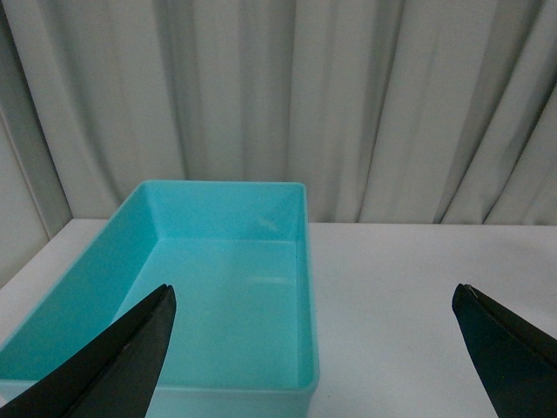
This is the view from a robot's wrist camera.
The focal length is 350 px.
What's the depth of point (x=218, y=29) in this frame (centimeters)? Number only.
42.9
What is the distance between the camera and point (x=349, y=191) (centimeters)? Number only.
57.2
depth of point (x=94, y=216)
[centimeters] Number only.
60.6
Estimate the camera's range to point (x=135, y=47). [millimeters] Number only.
434
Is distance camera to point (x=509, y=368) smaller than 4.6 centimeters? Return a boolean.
False
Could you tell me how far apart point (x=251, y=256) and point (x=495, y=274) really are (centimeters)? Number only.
35.9
